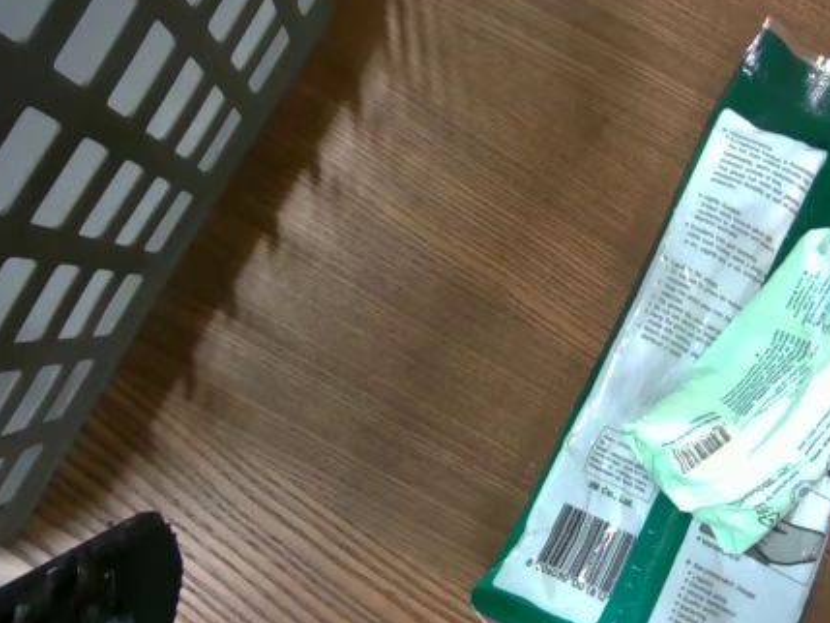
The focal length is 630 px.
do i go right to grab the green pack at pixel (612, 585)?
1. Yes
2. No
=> 1. Yes
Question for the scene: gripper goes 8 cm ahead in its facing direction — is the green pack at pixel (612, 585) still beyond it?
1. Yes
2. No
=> 1. Yes
